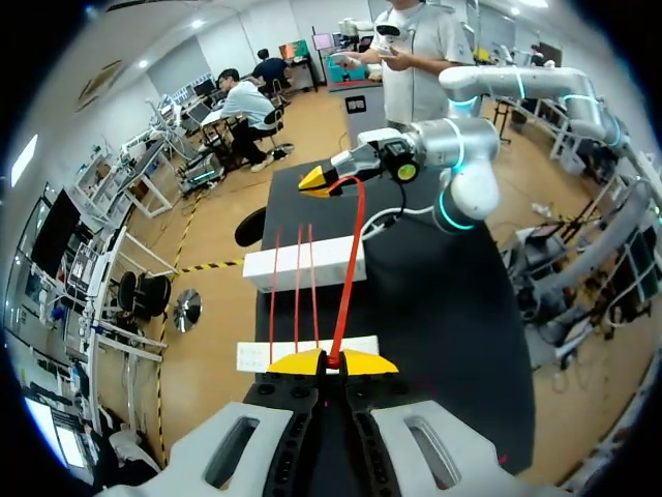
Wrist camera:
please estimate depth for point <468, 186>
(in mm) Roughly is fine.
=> 319 millimeters
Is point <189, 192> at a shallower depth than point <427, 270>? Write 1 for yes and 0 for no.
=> 0
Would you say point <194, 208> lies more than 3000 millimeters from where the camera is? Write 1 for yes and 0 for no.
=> 0
